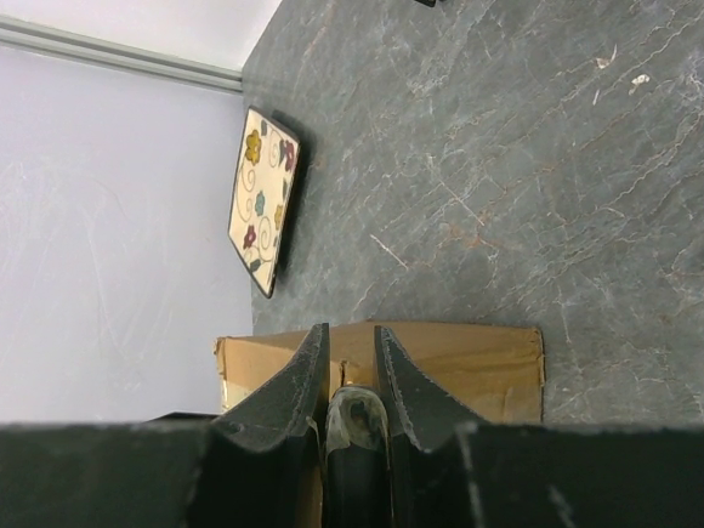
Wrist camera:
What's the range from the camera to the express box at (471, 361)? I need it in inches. 9.7 in
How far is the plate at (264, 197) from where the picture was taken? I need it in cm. 66.5 cm
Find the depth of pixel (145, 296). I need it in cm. 72.9 cm
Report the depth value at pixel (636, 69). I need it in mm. 234 mm
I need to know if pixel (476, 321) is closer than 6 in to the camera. no
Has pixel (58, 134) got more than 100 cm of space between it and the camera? no
